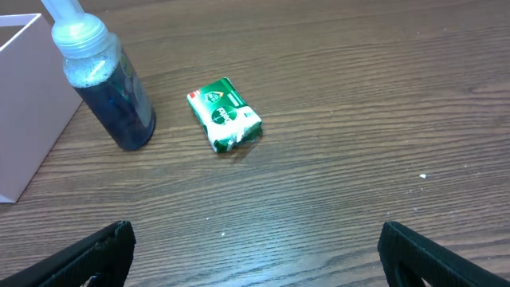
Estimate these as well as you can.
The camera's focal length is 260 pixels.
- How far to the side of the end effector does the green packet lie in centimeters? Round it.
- Left by 2 centimetres
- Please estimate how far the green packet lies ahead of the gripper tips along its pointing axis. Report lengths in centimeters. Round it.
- 18 centimetres
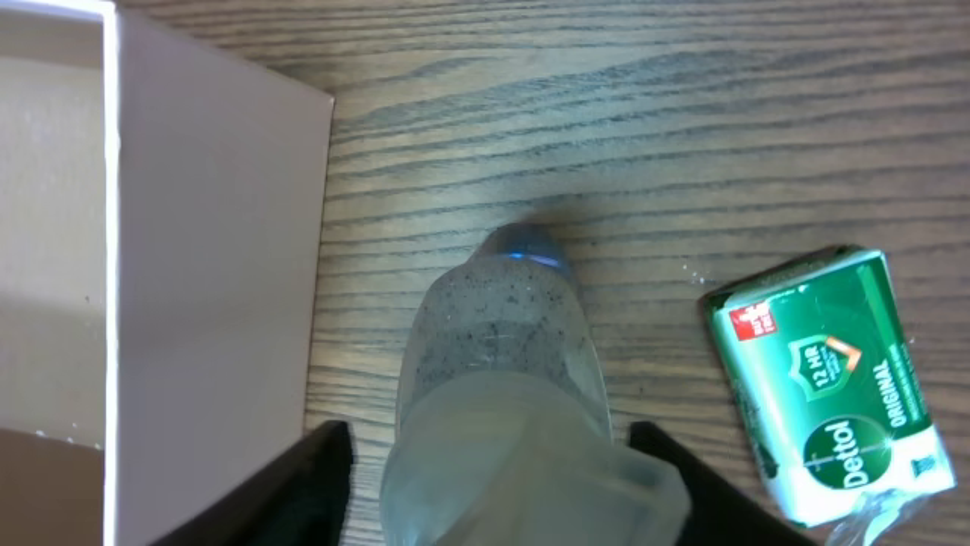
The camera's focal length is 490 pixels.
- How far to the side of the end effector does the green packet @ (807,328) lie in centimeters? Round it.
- Right by 11 centimetres
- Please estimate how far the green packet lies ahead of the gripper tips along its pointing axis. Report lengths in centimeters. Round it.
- 7 centimetres
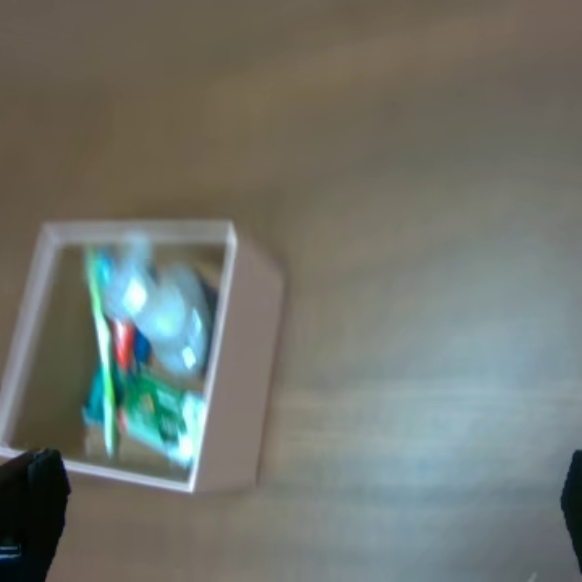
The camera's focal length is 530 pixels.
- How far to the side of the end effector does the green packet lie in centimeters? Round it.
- Left by 13 centimetres
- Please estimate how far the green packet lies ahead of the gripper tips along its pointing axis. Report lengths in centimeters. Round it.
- 30 centimetres
